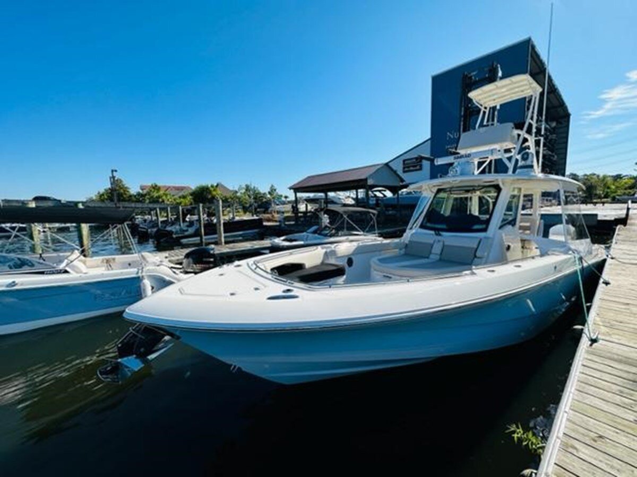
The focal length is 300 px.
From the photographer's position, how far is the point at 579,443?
6.92ft

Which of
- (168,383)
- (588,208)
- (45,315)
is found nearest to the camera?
(168,383)

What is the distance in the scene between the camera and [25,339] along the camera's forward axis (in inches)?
221

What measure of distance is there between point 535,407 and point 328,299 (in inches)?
109

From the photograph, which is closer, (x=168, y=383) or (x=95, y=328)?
(x=168, y=383)

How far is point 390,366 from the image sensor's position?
3.04 metres

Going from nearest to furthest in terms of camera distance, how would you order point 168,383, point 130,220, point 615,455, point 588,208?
point 615,455 < point 168,383 < point 130,220 < point 588,208

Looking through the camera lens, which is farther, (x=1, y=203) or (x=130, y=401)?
(x=1, y=203)

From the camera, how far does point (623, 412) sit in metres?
2.37

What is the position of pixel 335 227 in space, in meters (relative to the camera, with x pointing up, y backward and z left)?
(0.40, -10.75, -0.59)

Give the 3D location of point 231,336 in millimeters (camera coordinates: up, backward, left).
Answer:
(-875, -2699, 771)

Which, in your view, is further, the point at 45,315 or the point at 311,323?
the point at 45,315

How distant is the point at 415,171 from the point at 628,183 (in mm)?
38219

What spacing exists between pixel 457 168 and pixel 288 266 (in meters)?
3.36

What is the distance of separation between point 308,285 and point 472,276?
5.81 ft

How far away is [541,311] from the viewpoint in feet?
13.6

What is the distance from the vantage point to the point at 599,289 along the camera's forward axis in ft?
16.3

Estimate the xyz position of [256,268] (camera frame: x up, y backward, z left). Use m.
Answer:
(-0.39, -3.97, 0.81)

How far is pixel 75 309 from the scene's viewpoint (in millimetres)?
6090

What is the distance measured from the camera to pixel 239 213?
47812 millimetres

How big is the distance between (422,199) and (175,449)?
5048 millimetres

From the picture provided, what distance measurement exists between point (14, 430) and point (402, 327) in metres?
4.49

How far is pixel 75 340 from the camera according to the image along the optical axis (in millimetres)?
5613
